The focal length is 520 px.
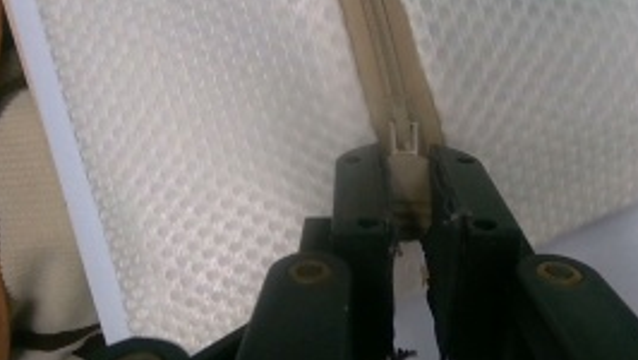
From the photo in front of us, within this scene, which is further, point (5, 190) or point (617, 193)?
point (5, 190)

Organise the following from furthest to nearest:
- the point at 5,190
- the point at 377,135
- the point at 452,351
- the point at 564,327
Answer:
the point at 5,190 → the point at 377,135 → the point at 452,351 → the point at 564,327

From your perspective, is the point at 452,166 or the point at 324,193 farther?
the point at 324,193

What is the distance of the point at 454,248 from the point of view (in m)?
0.08

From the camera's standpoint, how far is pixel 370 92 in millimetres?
111

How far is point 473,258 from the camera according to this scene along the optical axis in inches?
2.92

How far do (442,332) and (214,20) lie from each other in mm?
95

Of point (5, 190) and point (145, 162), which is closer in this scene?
point (145, 162)

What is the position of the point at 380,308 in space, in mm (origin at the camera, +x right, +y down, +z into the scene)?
(9, 19, 78)

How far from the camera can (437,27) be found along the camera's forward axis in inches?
4.51

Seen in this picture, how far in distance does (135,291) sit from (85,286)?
0.11 meters

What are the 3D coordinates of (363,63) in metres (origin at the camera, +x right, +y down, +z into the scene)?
(0.010, -0.025, 0.113)

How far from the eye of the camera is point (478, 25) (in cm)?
12.9

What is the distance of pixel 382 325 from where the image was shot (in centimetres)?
7.9

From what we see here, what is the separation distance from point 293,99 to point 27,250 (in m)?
0.15

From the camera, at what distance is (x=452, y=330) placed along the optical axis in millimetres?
78

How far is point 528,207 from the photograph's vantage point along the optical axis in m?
0.12

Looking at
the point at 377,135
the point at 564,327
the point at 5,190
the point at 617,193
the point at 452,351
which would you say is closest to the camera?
the point at 564,327

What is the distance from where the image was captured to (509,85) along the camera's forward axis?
13.0cm

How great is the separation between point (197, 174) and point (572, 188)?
95 mm

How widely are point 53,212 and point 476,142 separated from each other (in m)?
0.16

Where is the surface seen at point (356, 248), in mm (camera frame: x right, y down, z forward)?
(6, 10, 78)

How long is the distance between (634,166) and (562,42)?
39 millimetres
